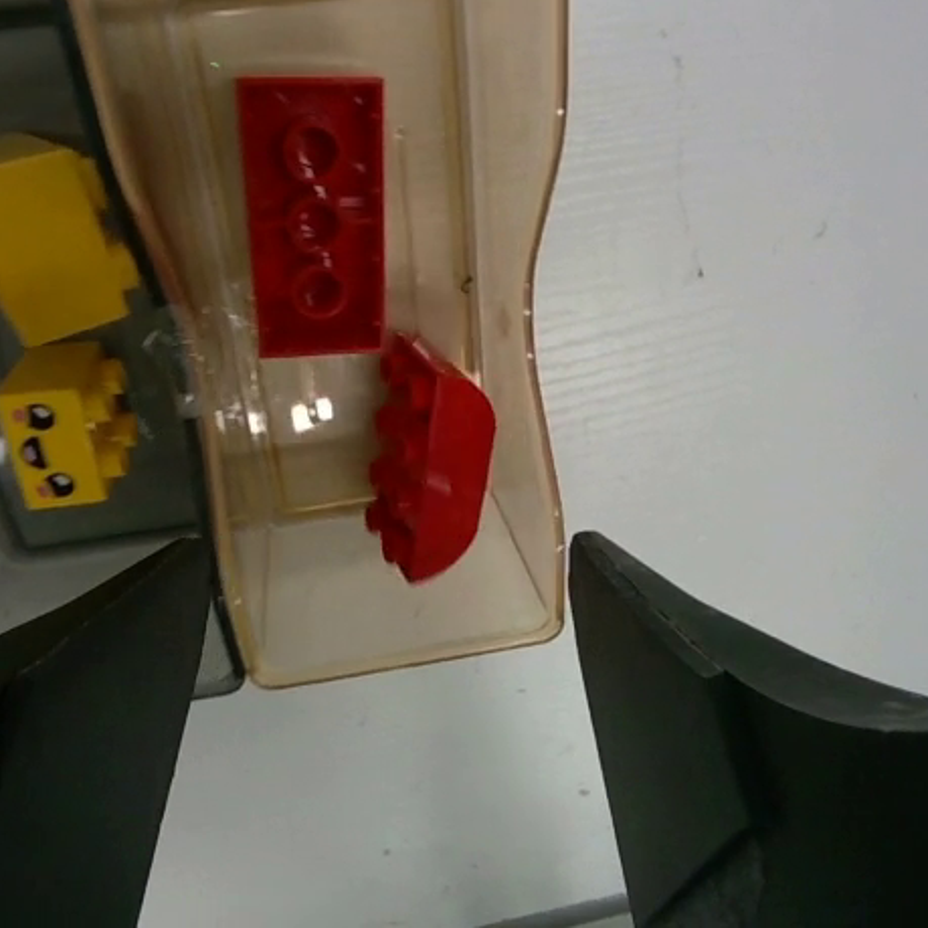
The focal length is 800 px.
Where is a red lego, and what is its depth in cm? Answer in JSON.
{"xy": [312, 128], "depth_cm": 17.0}
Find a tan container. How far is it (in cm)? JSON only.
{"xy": [459, 33], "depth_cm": 19.2}
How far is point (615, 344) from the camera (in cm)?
23.9
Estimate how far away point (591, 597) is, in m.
0.13
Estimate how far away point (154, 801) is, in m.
0.12
